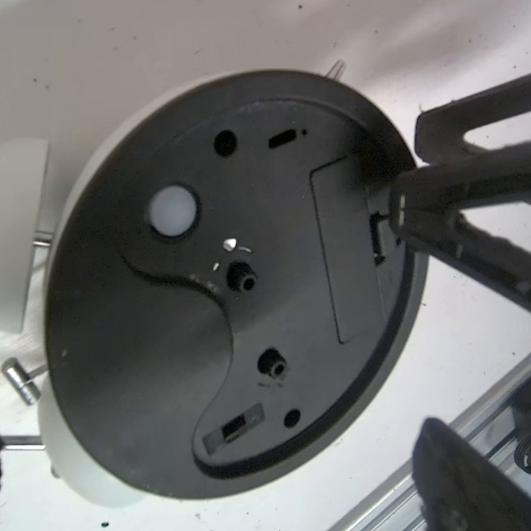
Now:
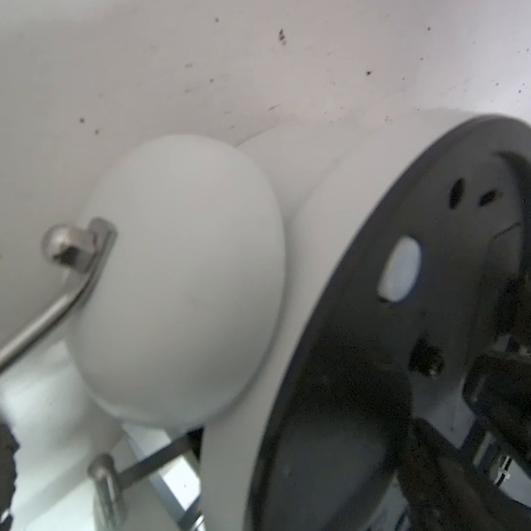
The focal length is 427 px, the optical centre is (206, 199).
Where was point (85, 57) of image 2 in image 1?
[31, 36]
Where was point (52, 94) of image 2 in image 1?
[13, 63]
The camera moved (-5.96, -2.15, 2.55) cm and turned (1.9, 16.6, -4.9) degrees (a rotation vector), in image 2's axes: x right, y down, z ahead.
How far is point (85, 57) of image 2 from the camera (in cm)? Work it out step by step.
Same point in image 1: (31, 36)
Lens distortion: small, but non-square pixels can throw off triangulation
Depth by eye ≈ 8.5 cm
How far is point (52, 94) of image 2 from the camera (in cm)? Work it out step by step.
Same point in image 1: (13, 63)
Lens distortion: small, but non-square pixels can throw off triangulation
Depth by eye ≈ 8.3 cm
